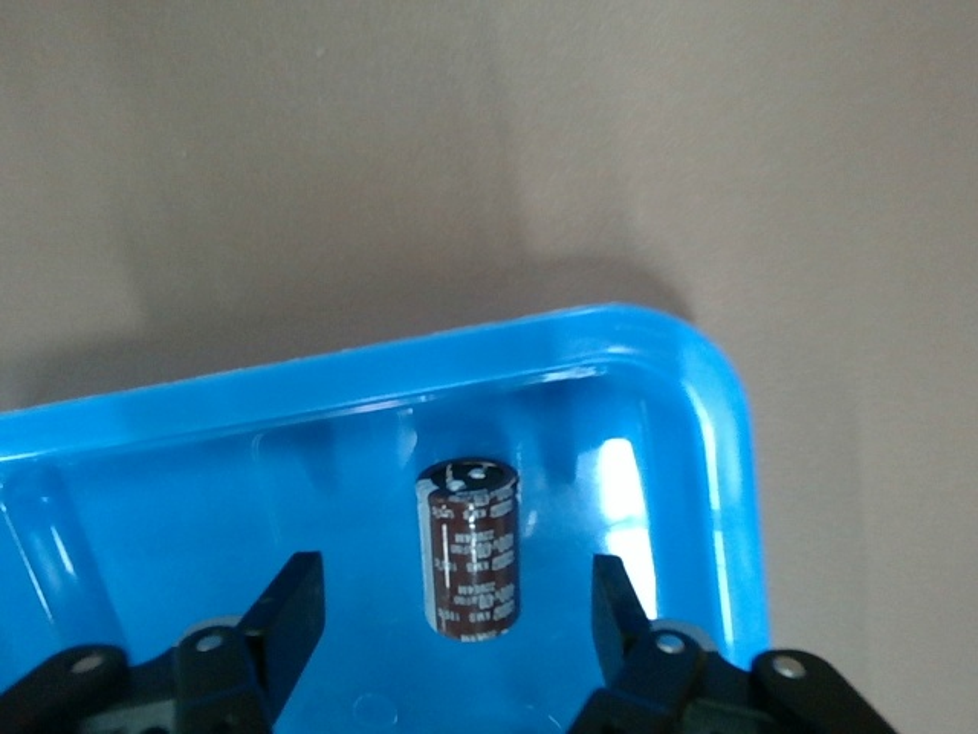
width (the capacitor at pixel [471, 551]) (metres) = 0.028
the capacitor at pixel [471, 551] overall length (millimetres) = 52
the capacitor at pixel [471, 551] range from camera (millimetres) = 163
